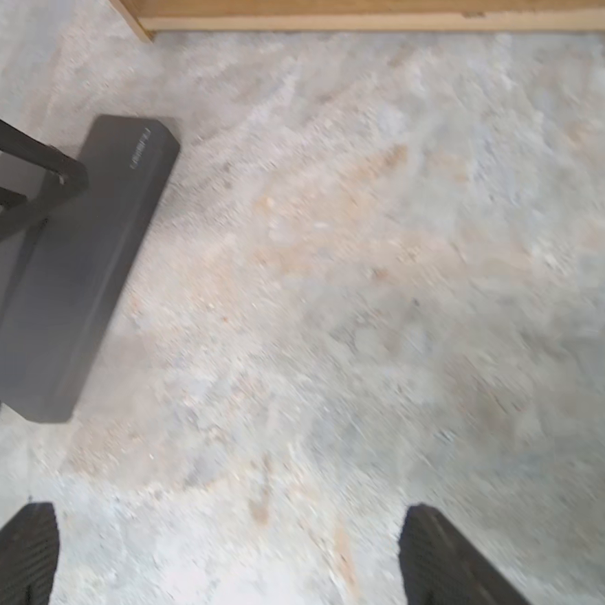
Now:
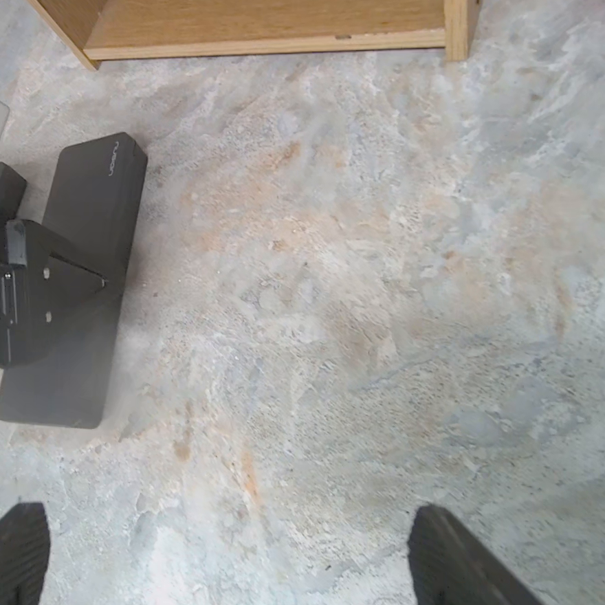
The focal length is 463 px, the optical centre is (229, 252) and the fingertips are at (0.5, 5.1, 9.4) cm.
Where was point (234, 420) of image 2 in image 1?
[324, 485]
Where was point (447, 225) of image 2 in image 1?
out of view
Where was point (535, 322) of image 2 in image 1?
out of view
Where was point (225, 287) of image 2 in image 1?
[310, 319]
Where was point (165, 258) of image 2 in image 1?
[235, 276]
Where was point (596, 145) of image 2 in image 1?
out of view
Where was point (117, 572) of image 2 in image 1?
out of view
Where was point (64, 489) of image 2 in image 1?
[120, 535]
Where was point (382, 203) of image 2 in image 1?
[521, 234]
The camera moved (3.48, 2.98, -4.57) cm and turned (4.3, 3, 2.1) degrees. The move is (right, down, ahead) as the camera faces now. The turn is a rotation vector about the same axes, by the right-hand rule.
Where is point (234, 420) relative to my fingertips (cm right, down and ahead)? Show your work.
Same point in image 1: (324, 485)
Lens distortion: small
With the camera's turn undone = (324, 485) rotated by (-4.3, -3, -2.1) degrees = (312, 524)
Shift in y = 524 - 420 = 104 px
Pixels from centre = 524 - 252 = 272 px
Depth = (focal length · move down - pixels from centre · move ahead) / shift = (463 · 2.98 - 272 · (-4.57)) / 104 = (1379.74 - (-1243.04)) / 104 = 2622.78 / 104 = 25.2 cm
Right of the camera ≈ 0.3 cm
Down from the camera ≈ 8.5 cm
From the fingertips = (right, down, depth) - fingertips = (0.3, 8.5, 25.2) - (0.5, 5.1, 9.4) = (-0.2, 3.4, 15.8) cm
Between the fingers? no
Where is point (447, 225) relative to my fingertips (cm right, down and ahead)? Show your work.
Same point in image 1: out of view, so can't triangulate
Depth by eye ≈ 24.5 cm
Right of the camera = (x - centre x) · depth / focal length = (447 - 229) · 24.5 / 463 = 11.5 cm
Down from the camera = (y - centre y) · depth / focal length = (225 - 252) · 24.5 / 463 = -1.4 cm
From the fingertips = (right, down, depth) - fingertips = (11.5, -1.4, 24.5) - (0.5, 5.1, 9.4) = (11.0, -6.5, 15.1) cm
Between the fingers? no
